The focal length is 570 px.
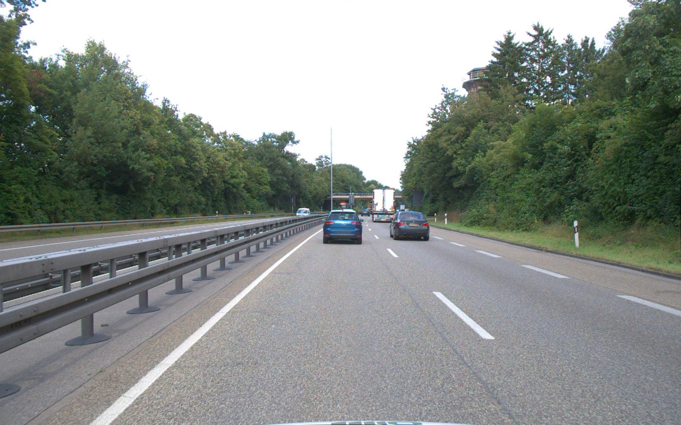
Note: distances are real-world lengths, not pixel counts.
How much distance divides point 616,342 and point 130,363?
554 cm

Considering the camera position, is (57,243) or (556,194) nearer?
(57,243)

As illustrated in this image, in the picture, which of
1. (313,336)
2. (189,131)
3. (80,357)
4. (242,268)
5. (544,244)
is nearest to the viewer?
(80,357)

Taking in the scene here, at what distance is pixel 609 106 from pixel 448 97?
3749 cm

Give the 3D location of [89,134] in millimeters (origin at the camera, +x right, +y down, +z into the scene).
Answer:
(-17635, -4915, 39287)

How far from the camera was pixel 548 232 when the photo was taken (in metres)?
30.5

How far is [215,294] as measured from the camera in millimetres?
10199

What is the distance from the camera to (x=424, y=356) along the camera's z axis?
240 inches

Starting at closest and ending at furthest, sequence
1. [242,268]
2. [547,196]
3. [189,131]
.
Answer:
[242,268] < [547,196] < [189,131]

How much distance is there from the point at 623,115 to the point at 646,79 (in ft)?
24.3

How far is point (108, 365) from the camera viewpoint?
18.6 feet

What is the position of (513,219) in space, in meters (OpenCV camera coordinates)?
(10.99, 0.63, 37.64)

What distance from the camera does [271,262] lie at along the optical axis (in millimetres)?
16278

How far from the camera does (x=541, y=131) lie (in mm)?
35954

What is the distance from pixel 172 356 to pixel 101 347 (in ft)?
3.55

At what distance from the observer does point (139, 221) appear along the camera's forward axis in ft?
153

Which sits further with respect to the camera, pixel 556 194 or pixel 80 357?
pixel 556 194

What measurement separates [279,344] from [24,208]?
33.6 metres

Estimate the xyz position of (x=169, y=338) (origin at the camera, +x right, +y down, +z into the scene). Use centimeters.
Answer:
(-209, 146, 675)

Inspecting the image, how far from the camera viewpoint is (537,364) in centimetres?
587

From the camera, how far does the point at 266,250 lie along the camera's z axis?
21.5 meters

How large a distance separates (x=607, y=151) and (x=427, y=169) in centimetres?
4069

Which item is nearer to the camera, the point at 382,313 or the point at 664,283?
the point at 382,313
